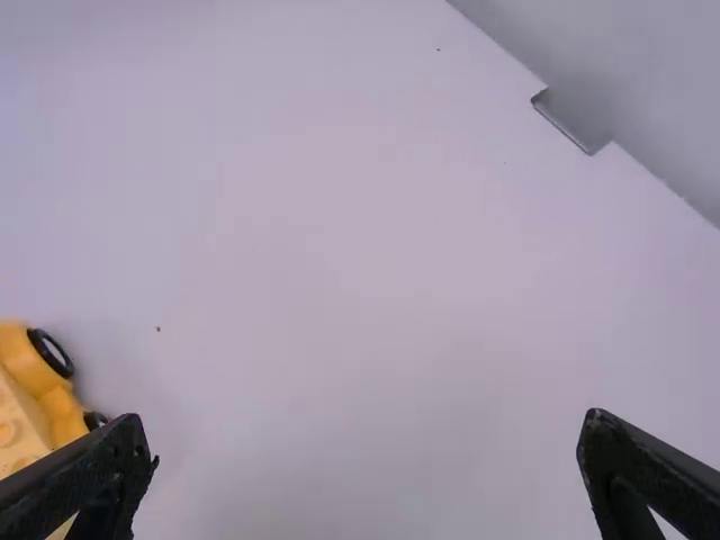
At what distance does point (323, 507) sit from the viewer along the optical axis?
200mm

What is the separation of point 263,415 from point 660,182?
0.324 meters

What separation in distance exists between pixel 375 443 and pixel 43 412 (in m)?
0.143

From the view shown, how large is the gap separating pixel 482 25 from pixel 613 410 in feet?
1.107

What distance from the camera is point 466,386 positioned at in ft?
0.772

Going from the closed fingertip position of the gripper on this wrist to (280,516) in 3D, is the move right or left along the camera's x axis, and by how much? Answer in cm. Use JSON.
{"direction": "left", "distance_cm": 3.7}

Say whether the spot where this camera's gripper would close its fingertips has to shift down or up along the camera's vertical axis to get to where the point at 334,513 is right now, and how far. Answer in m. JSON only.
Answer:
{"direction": "down", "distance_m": 0.074}

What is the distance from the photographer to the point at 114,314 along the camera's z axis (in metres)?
0.223

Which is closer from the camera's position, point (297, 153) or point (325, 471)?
point (325, 471)

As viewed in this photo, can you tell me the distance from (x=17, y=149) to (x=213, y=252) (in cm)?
13.4

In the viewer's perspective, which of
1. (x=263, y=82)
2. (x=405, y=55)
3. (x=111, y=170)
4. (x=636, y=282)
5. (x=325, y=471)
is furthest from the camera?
(x=405, y=55)

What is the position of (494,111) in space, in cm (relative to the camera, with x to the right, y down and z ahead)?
(10.0, -12.3, 33.1)

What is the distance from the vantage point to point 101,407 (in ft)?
0.670

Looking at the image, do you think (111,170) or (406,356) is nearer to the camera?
(406,356)

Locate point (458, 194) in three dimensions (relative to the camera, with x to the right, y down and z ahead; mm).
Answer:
(64, -54, 291)

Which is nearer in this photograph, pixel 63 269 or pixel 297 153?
pixel 63 269

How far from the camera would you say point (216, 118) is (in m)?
0.287

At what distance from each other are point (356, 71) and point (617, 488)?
1.031ft

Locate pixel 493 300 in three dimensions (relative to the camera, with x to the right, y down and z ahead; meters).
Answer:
(0.078, 0.015, 0.260)

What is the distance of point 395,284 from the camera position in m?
0.255

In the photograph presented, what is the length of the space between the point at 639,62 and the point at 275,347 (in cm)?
32.7

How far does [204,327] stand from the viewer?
8.95 inches

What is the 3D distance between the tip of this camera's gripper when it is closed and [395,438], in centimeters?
13.3

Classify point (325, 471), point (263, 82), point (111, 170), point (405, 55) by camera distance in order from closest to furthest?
point (325, 471)
point (111, 170)
point (263, 82)
point (405, 55)

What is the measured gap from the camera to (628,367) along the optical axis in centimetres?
25.5

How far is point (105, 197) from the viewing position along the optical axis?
0.821 ft

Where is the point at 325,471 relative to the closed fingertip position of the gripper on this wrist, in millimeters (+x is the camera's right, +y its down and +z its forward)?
(-17, 58, 112)
